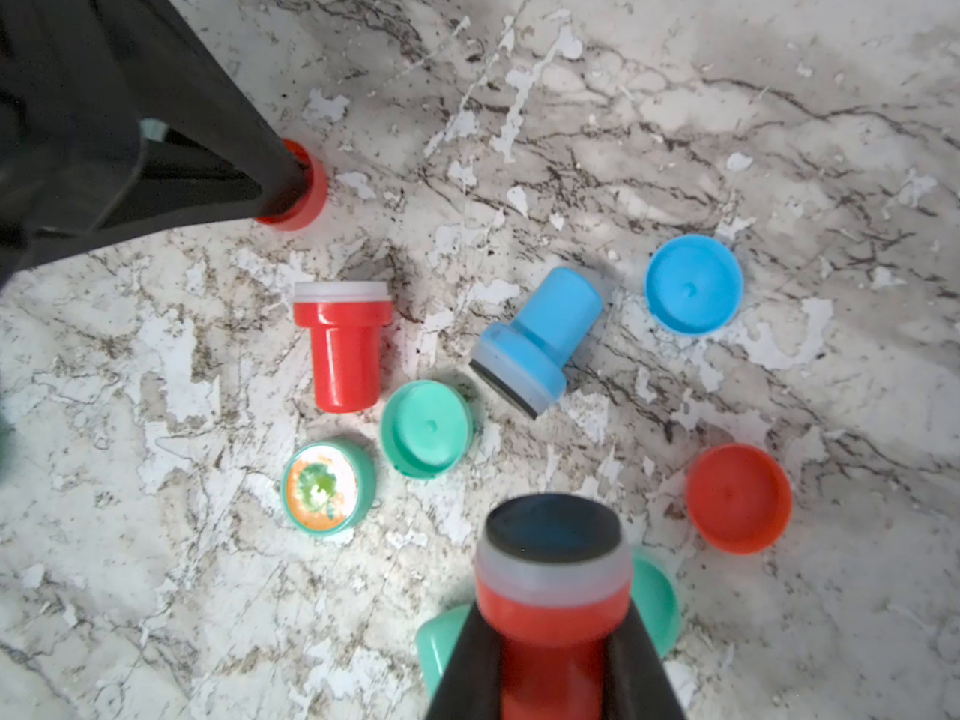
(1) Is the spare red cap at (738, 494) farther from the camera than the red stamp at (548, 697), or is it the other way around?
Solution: spare red cap
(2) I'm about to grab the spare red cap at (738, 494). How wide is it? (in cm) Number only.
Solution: 2.8
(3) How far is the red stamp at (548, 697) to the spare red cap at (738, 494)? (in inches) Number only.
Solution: 3.2
